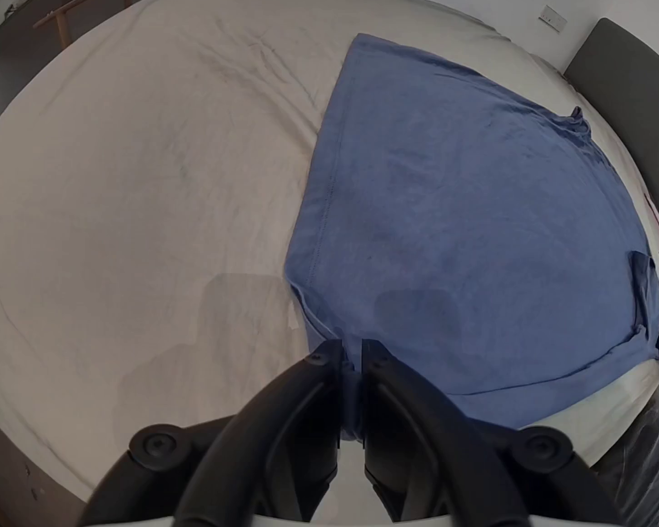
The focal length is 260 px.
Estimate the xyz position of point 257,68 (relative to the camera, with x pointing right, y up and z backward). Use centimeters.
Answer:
(-8.8, 21.8, -23.0)

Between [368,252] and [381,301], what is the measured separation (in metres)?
0.033

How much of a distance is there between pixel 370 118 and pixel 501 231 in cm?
16.3

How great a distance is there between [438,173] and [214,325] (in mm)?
209

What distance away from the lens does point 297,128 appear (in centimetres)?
19.9

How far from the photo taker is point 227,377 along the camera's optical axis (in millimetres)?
127

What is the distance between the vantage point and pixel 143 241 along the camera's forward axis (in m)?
0.144

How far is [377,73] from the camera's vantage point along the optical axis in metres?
0.261

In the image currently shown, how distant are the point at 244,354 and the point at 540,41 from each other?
5.579ft

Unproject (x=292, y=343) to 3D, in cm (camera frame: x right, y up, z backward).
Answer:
(-2.1, -4.5, -14.0)

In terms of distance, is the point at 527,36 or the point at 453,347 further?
the point at 527,36

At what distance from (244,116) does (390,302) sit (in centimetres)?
19.6

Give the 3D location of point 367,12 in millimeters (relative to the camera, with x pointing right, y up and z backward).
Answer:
(72, 563, -390)

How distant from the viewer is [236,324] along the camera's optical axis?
0.138m

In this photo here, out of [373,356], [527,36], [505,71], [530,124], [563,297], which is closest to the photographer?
[373,356]

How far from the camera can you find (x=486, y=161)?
0.225m

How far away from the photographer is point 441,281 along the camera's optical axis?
172 mm

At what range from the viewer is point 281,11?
0.327 meters

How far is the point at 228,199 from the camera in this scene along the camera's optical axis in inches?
6.52

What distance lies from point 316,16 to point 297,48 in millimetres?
189

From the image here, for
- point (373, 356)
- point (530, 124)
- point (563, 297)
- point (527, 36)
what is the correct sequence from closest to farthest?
point (373, 356)
point (563, 297)
point (530, 124)
point (527, 36)
